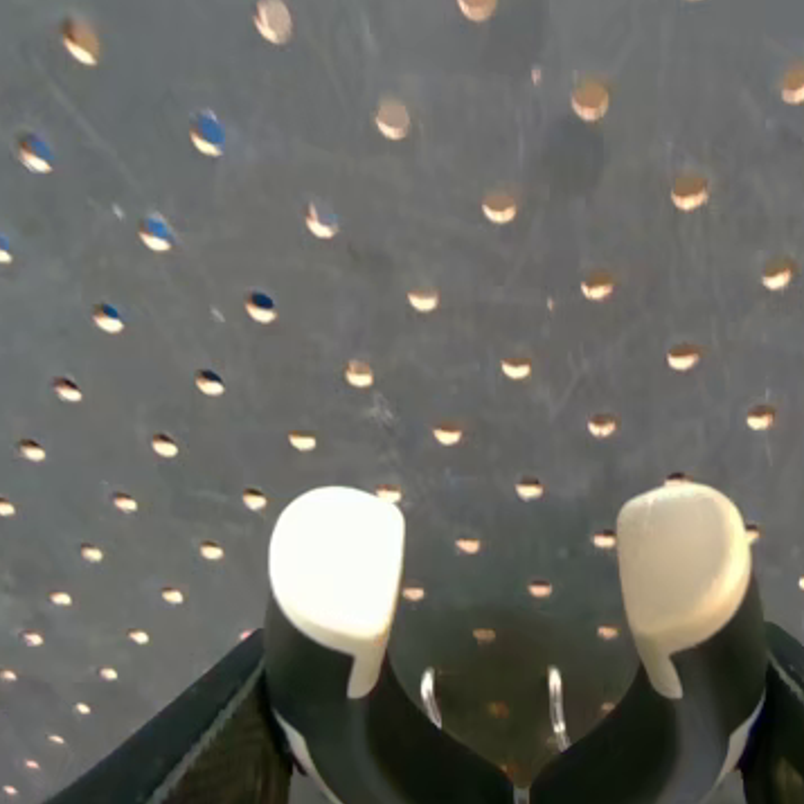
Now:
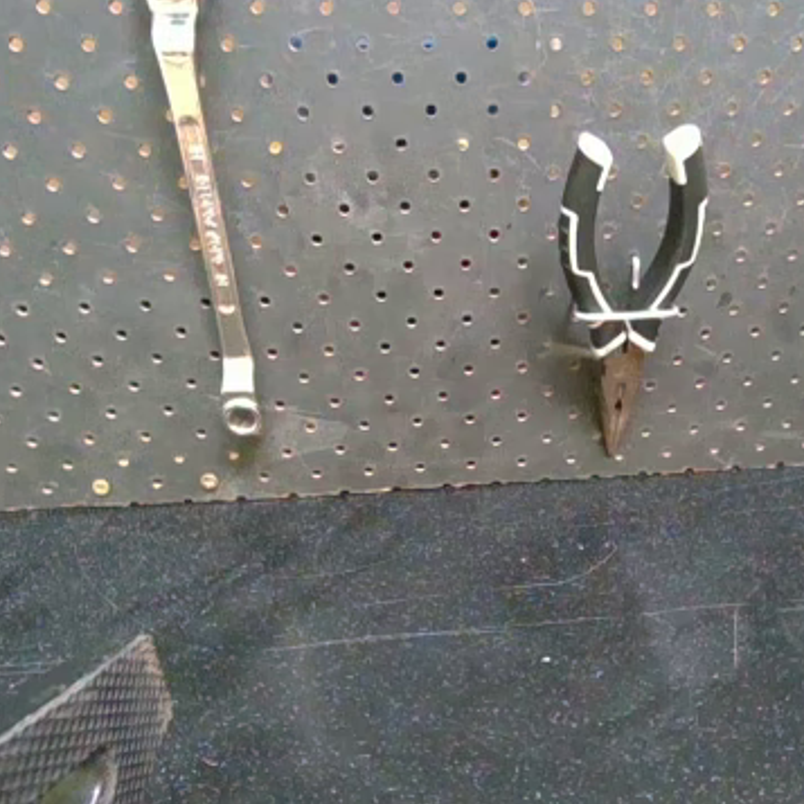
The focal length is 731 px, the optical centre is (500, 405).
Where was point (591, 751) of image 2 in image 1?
out of view
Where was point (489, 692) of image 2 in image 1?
out of view
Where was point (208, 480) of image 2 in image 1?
out of view
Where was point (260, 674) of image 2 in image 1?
out of view
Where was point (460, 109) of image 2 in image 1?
[87, 441]
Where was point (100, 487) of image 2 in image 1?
out of view
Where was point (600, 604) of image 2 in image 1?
out of view
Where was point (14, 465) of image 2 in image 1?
out of view
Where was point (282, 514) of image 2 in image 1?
out of view
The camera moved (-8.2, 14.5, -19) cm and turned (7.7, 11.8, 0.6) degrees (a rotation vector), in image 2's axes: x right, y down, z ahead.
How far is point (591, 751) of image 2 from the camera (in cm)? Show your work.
Same point in image 1: out of view, so can't triangulate
Depth ≈ 26.4 cm
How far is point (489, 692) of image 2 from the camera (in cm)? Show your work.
Same point in image 1: out of view, so can't triangulate
Depth ≈ 28.3 cm
